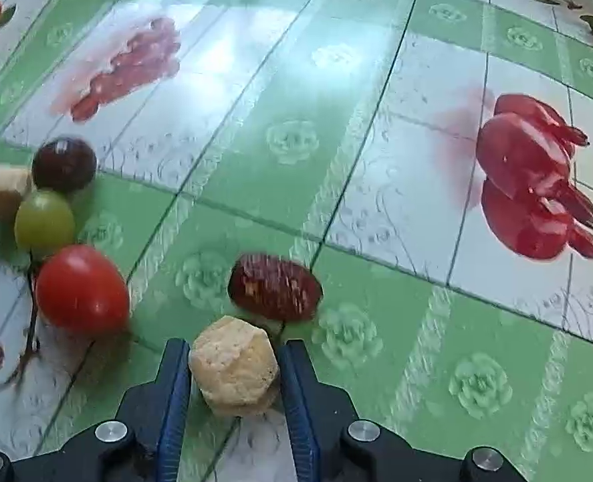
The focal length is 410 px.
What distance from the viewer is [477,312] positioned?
0.436 feet

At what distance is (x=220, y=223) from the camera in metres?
0.154

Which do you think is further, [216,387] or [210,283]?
[210,283]

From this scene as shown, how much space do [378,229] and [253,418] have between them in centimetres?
7.9

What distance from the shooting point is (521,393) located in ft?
0.389

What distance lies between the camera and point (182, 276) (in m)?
0.146

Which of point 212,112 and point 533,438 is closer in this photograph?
point 533,438

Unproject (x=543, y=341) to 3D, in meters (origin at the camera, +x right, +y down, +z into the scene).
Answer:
(0.090, 0.034, 0.126)

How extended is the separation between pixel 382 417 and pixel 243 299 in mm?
58

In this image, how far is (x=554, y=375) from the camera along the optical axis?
0.393ft

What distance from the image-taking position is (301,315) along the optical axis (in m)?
0.126

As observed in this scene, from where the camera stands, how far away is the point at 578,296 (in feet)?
0.430

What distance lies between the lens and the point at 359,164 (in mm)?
162

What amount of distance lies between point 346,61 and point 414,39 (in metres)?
0.044

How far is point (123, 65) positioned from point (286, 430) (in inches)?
8.20

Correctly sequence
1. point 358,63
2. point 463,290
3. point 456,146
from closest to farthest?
point 463,290
point 456,146
point 358,63

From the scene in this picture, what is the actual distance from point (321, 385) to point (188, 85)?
0.160m

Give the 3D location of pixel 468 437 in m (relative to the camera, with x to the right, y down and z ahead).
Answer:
(0.058, 0.062, 0.114)

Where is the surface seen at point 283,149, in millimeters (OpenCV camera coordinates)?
(-5, -38, 168)

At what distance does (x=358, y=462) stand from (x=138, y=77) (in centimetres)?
20.8

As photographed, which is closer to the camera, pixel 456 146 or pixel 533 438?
pixel 533 438

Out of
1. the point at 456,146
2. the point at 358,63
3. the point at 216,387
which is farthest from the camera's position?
the point at 358,63

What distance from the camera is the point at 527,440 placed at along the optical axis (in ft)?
0.364
